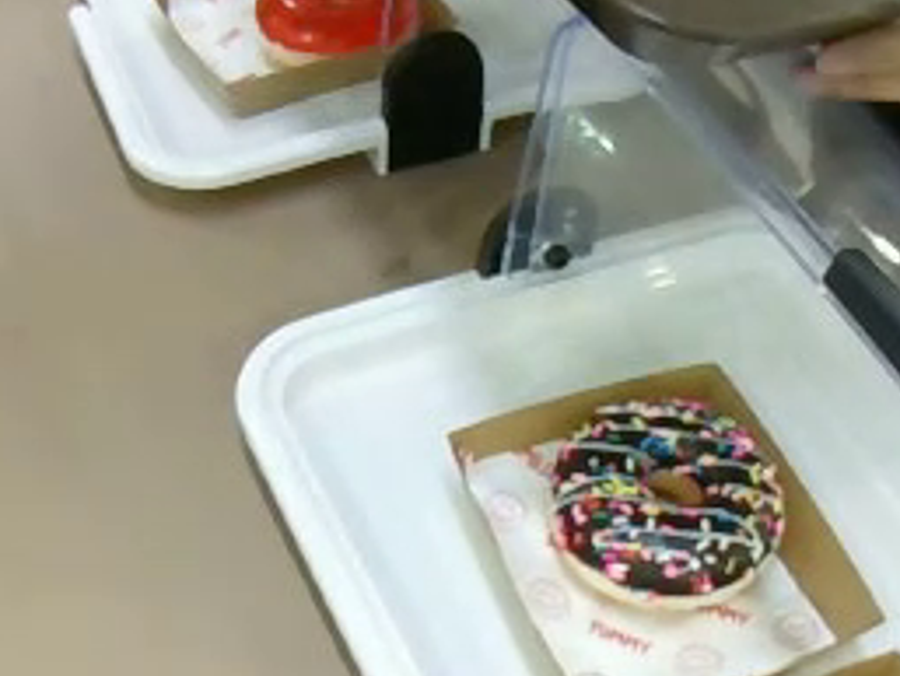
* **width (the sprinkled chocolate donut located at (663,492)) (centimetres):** 9.1
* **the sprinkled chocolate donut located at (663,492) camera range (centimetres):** 49.5
